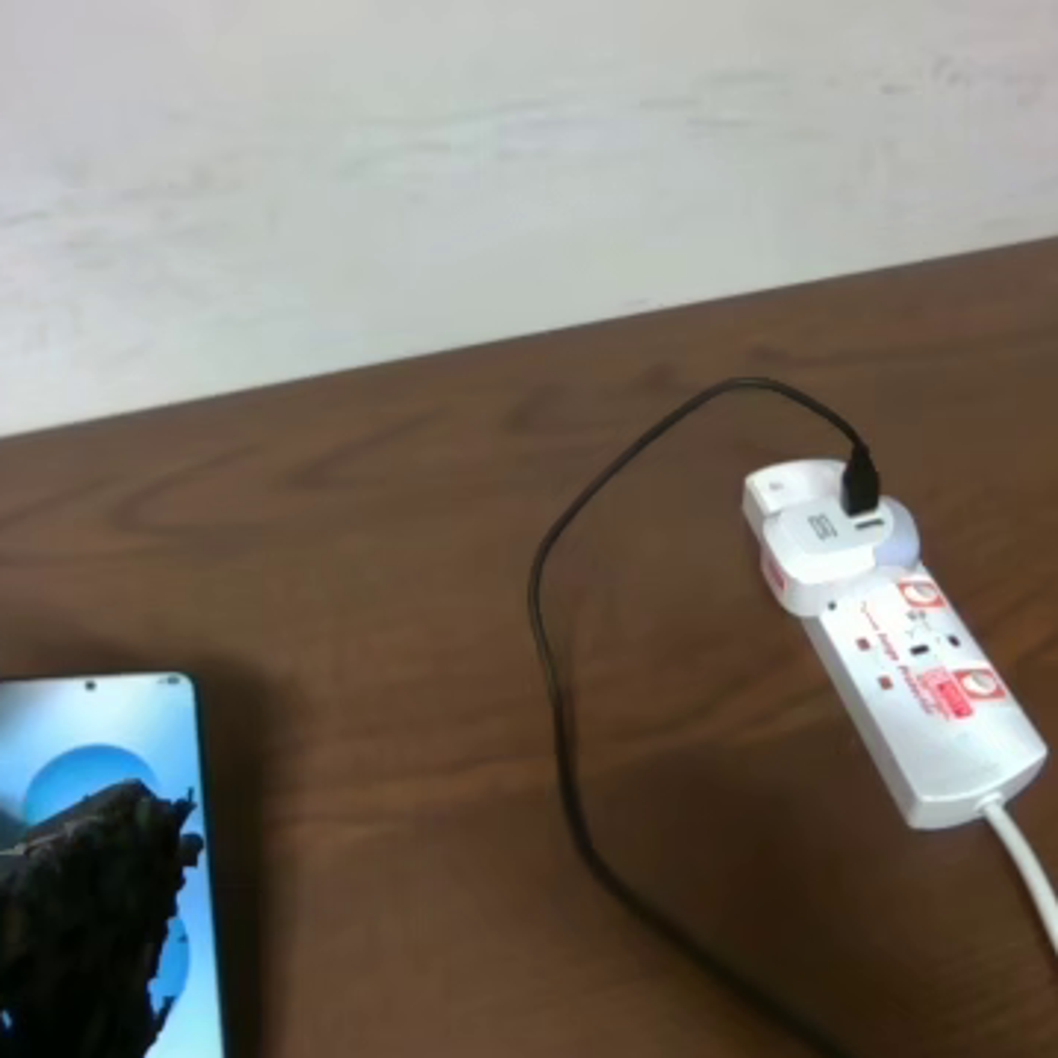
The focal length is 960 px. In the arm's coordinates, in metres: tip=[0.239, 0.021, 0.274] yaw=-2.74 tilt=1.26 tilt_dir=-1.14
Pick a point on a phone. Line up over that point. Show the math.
Phone: at (72, 735)
Going straight down, the gripper lands: below the picture
Offset right in the picture: about -0.218 m
Offset up in the picture: about 0.154 m
Picture right, in the arm's axes = (cos(yaw), sin(yaw)) = (cos(-2.74), sin(-2.74)) = (-0.920, -0.391)
Picture up, in the arm's axes = (-sin(yaw), cos(yaw)) = (0.391, -0.920)
Move = offset right * picture right + offset up * picture up = -0.218 * (-0.920, -0.391) + 0.154 * (0.391, -0.920) = (0.261, -0.056) m
Target = tip + move = (0.239, 0.021) + (0.261, -0.056) = (0.500, -0.035) m
Length of the move = sqrt(0.261^2 + (-0.056)^2) = 0.267 m
Lined up already (within 0.02 m)? 0.267 >= 0.02, so no
